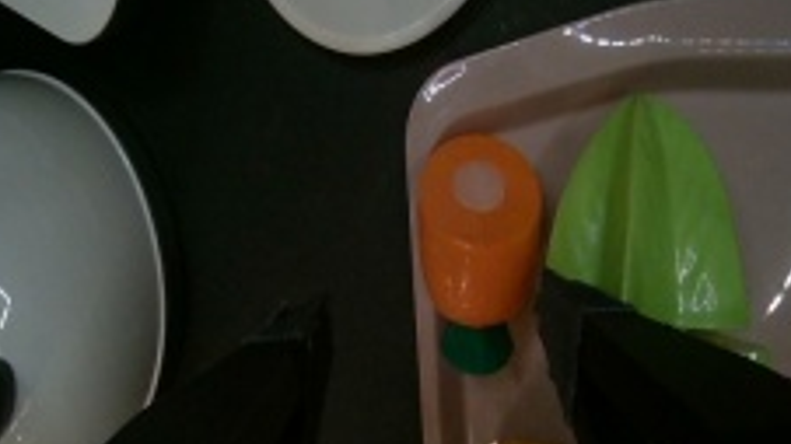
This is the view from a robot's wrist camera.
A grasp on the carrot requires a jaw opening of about 3.3 cm.
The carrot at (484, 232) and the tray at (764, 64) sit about 8.1 cm from each other.
